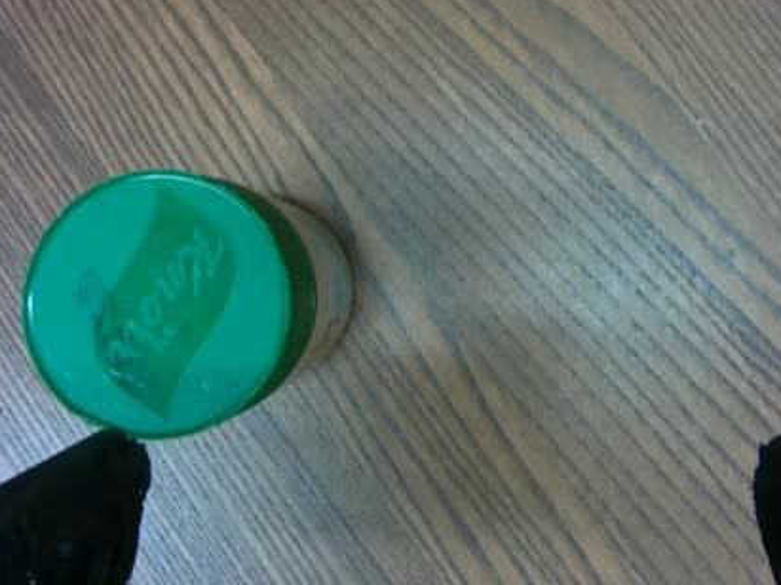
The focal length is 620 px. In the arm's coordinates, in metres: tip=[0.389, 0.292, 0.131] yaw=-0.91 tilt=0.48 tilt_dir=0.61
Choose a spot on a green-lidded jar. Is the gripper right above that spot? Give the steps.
Green-lidded jar: pixel (190, 282)
Where the gripper would land: (453, 354)
Gap right in the picture: about -0.063 m
Gap up in the picture: about 0.028 m
Picture right, in the arm's axes = (cos(yaw), sin(yaw)) = (cos(-0.91), sin(-0.91)) = (0.614, -0.790)
Picture up, in the arm's axes = (-sin(yaw), cos(yaw)) = (0.790, 0.614)
Move = gap right * picture right + gap up * picture up = -0.063 * (0.614, -0.790) + 0.028 * (0.790, 0.614) = (-0.017, 0.067) m
Goal = tip + move = (0.389, 0.292) + (-0.017, 0.067) = (0.372, 0.359) m
Distance to move = sqrt((-0.017)^2 + 0.067^2) = 0.069 m
Lined up (within 0.02 m)? 0.069 >= 0.02, so no
